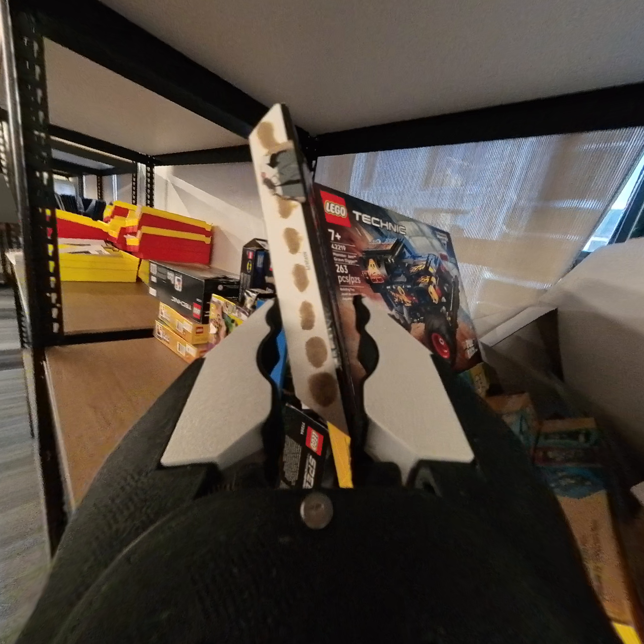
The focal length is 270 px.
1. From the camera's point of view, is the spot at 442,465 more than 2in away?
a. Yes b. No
a.
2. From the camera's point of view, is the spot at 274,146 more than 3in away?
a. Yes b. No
a.
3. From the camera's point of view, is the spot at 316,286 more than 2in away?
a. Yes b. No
a.
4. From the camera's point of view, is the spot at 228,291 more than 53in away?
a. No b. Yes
a.
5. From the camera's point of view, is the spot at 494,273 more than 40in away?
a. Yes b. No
b.
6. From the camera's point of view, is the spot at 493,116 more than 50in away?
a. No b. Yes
a.
